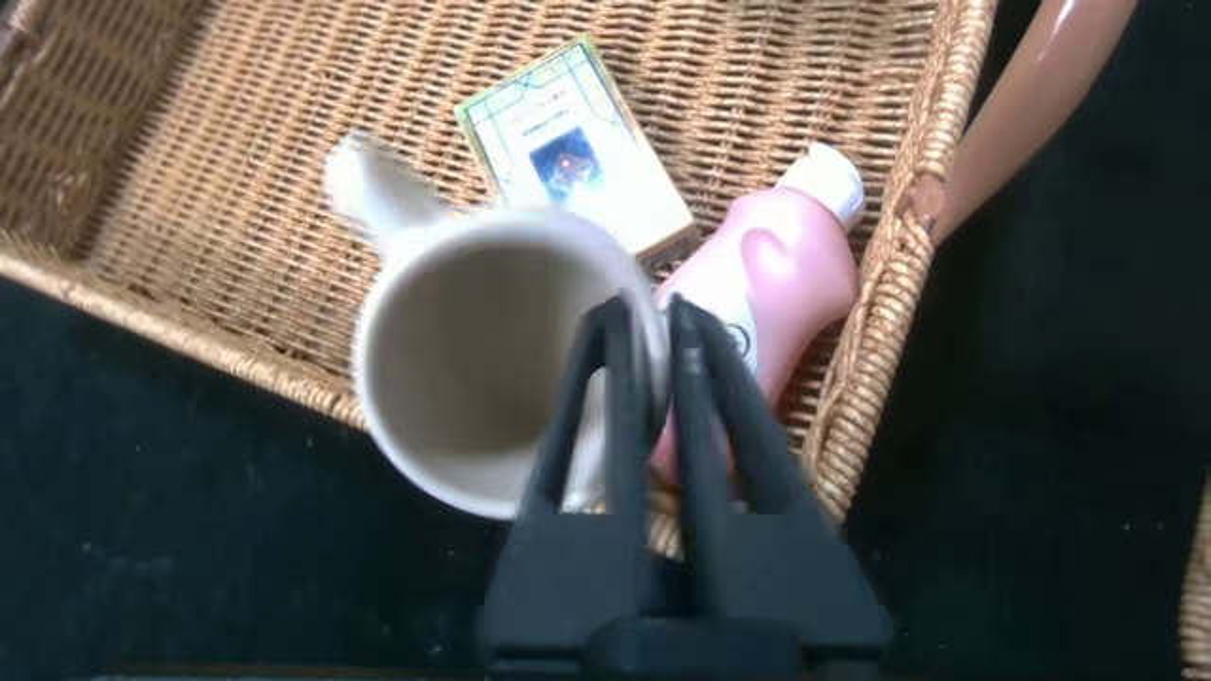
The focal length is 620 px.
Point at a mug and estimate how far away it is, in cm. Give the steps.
Location: (494, 275)
Edge pixels: (416, 486), (524, 211)
Span in pixels = sqrt((524 - 416)^2 + (486 - 211)^2) = 295 px
Physical span ≈ 5.2 cm
Distance from the camera = focal length * physical span / span in pixels = 620 * 5.2 / 295 = 10.9 cm
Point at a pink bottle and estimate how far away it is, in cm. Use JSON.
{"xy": [767, 275], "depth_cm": 17.2}
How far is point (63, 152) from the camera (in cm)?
29.5
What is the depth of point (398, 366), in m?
0.108
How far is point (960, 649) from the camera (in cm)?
17.2
